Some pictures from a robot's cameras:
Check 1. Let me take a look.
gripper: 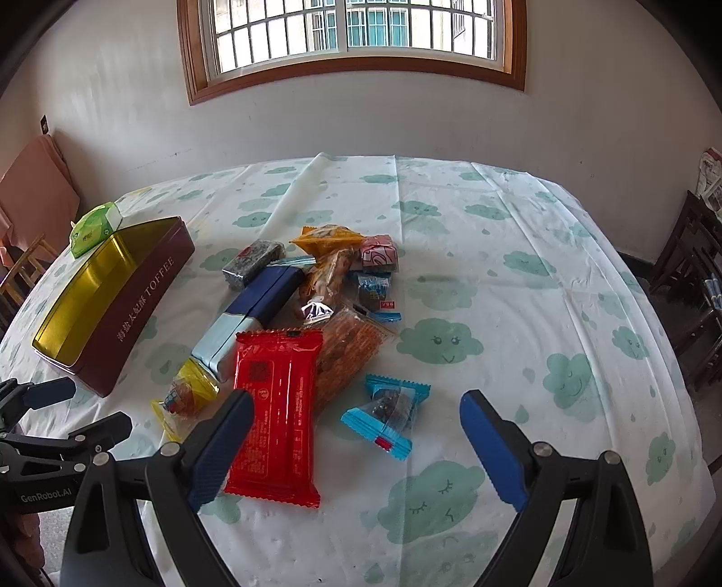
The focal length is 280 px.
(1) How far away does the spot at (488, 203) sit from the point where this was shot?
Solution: about 0.372 metres
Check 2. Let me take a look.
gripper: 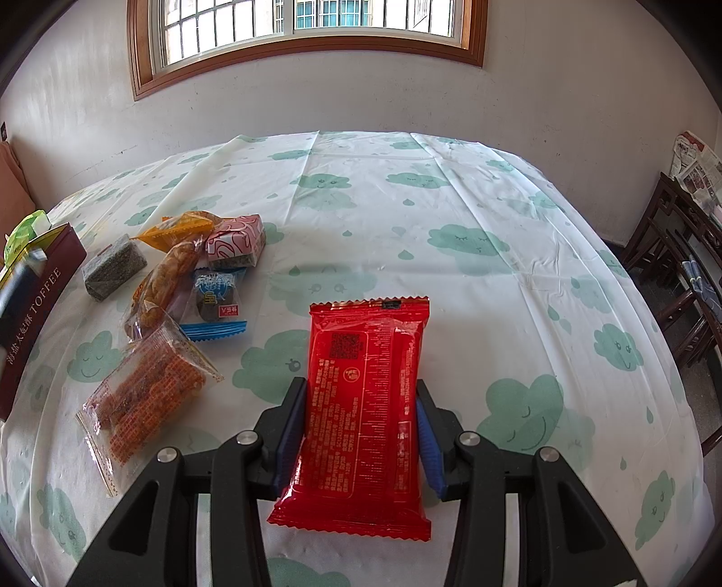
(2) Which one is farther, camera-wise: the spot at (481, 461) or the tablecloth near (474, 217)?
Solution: the tablecloth near (474, 217)
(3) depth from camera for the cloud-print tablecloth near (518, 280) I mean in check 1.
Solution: about 0.254 metres
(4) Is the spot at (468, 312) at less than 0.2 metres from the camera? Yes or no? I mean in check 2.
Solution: yes
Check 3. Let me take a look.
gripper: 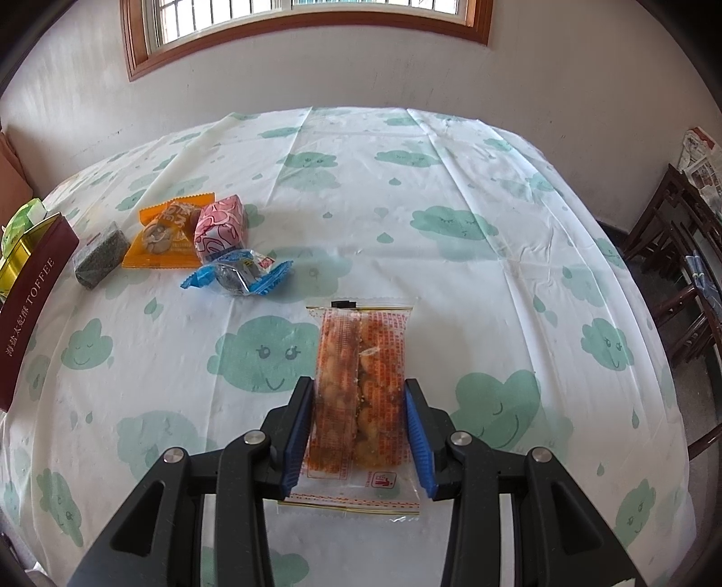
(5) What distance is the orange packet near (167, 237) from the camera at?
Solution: about 0.162 metres
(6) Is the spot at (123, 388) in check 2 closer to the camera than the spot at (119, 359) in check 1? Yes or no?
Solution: yes
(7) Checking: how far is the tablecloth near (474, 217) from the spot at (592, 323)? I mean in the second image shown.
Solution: about 0.146 metres
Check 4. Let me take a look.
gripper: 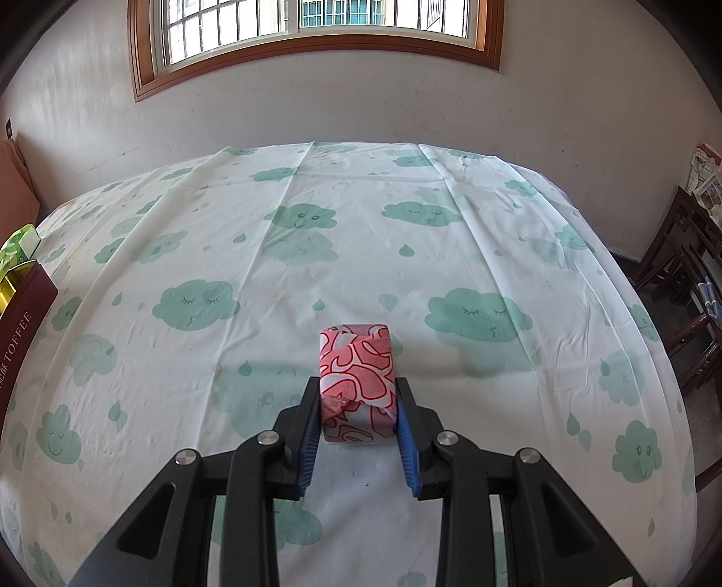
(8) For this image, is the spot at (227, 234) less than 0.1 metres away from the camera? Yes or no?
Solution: no
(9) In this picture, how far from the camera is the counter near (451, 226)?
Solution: about 0.225 metres
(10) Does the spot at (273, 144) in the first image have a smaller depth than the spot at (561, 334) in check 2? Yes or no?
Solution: no
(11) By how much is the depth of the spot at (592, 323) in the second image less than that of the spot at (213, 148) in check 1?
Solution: 0.938 metres
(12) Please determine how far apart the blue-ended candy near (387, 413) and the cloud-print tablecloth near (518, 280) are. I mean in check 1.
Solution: about 0.206 metres
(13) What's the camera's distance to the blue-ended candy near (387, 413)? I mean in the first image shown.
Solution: about 0.150 metres
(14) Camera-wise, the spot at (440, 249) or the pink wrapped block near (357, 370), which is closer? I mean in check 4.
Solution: the pink wrapped block near (357, 370)
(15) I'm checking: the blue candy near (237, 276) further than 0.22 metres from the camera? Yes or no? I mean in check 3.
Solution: no
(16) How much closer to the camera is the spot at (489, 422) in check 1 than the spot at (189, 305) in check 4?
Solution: 0.081 metres
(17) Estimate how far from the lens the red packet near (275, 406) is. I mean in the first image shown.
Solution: about 0.154 metres
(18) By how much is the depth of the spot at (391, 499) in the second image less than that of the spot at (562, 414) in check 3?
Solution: 0.035 metres
